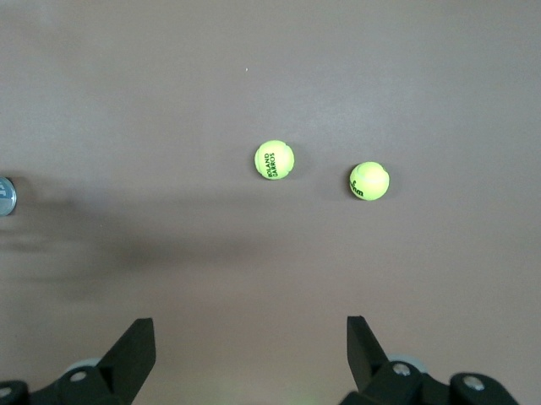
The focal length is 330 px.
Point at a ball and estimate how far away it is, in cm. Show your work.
Position in the image: (275, 159)
Endpoints: (254, 159), (293, 159)
Size in pixels = 293 - 254 = 39 px
True size ~ 6.7 cm
Depth = focal length * true size / size in pixels = 330 * 6.7 / 39 = 56.7 cm
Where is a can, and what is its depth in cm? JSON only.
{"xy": [8, 194], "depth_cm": 61.3}
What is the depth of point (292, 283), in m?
0.65
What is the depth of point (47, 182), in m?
0.62
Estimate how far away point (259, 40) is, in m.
0.57
